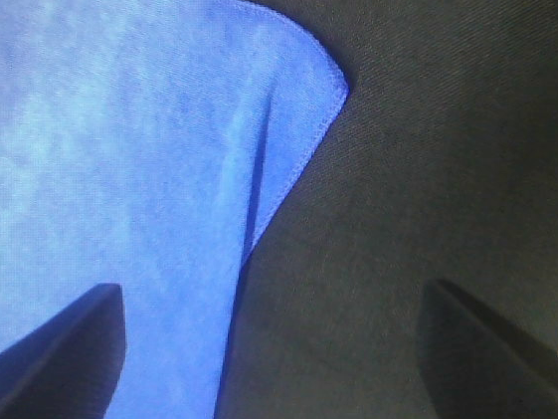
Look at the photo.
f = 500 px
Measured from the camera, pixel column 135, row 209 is 28.4 cm away.
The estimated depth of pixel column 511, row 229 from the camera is 25.7 cm.
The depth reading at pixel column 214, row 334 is 28.8 cm.
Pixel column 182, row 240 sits 28.3 cm from the camera.
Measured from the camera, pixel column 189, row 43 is 26.7 cm away.
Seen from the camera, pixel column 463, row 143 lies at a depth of 25.4 cm.
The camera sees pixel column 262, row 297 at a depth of 28.2 cm.
